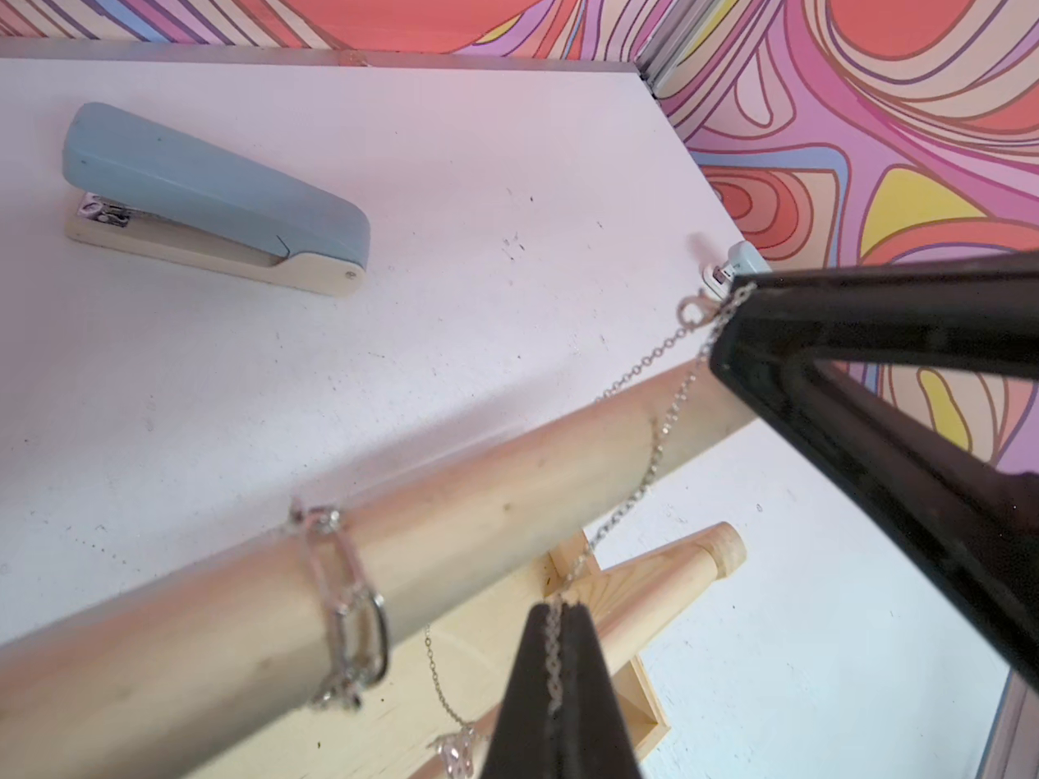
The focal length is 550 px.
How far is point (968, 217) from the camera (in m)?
0.533
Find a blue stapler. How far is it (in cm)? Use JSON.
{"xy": [214, 199], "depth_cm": 28.6}
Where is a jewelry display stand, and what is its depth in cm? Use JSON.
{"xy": [171, 643], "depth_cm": 5.7}
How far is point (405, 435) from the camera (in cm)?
34.0
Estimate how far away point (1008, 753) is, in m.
0.466
